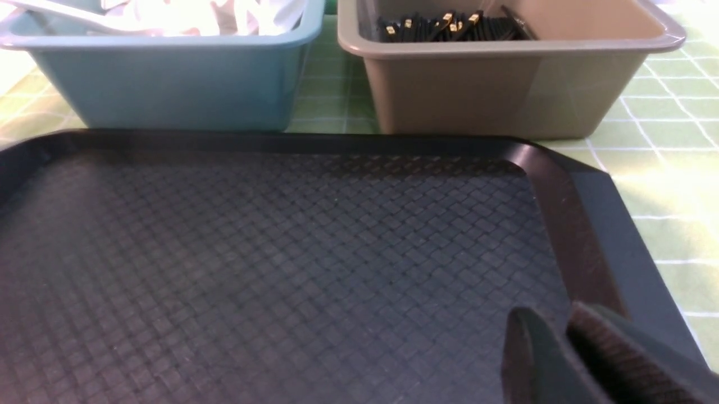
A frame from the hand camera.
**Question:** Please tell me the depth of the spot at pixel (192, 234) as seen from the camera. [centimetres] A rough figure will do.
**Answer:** Close to 34 centimetres.

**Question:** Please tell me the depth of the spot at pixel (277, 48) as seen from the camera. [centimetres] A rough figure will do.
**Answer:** Close to 35 centimetres.

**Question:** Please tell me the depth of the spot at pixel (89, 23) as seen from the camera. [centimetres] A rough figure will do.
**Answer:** Close to 40 centimetres.

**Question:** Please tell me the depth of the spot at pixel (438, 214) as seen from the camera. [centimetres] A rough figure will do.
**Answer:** Close to 34 centimetres.

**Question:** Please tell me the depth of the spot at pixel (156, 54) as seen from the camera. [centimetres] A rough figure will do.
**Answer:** Close to 35 centimetres.

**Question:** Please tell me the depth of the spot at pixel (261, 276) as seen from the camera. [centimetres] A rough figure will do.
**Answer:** Close to 31 centimetres.

